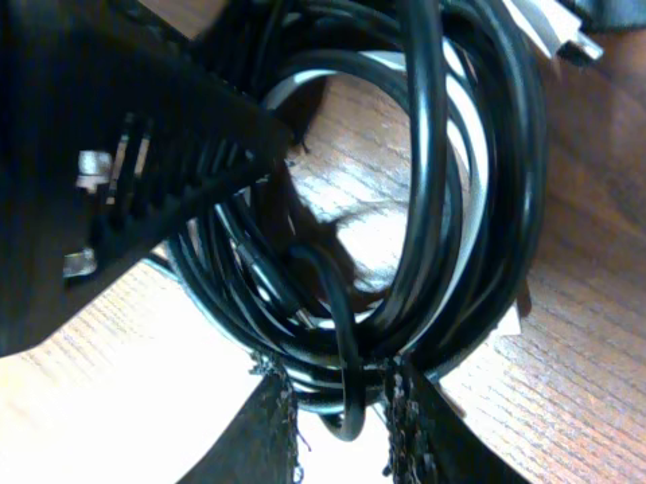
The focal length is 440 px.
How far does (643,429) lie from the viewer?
0.356ft

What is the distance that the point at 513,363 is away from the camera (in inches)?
4.67

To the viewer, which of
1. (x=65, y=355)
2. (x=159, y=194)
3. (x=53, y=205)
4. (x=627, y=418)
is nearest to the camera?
(x=53, y=205)

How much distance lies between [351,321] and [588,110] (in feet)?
0.25

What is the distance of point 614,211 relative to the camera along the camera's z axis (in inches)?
4.02

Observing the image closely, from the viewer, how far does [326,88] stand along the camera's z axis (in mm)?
125

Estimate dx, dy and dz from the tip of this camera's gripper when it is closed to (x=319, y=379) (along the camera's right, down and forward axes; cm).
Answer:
(-0.2, 0.5, 2.9)

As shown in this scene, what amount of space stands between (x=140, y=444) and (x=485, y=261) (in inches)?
6.58

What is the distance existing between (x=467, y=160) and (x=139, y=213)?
7.6 centimetres

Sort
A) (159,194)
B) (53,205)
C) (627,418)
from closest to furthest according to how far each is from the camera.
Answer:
(53,205) → (159,194) → (627,418)

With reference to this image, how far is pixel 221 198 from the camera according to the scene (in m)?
0.11

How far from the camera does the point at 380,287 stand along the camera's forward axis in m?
0.13

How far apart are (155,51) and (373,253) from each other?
0.08 metres

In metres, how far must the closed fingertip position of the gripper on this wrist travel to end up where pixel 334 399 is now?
0.03

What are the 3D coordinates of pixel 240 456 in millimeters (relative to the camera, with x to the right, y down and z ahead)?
(-12, 31, 63)

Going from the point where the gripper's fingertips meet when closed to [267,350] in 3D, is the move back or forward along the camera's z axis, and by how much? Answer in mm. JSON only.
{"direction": "forward", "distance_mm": 35}

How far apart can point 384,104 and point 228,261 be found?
64mm

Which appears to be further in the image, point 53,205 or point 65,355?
point 65,355

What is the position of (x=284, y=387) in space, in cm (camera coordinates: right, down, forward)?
(-0.8, 2.9, 8.8)

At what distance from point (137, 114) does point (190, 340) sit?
11.2cm

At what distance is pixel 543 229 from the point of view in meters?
0.11

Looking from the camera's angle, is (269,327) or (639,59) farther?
(269,327)

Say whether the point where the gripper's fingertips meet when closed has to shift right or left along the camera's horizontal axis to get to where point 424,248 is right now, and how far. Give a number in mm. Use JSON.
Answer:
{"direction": "right", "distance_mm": 21}

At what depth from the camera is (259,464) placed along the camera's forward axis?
0.07 meters

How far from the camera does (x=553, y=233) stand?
0.355ft

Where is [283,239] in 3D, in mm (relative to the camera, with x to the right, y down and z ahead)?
(-13, -1, 140)
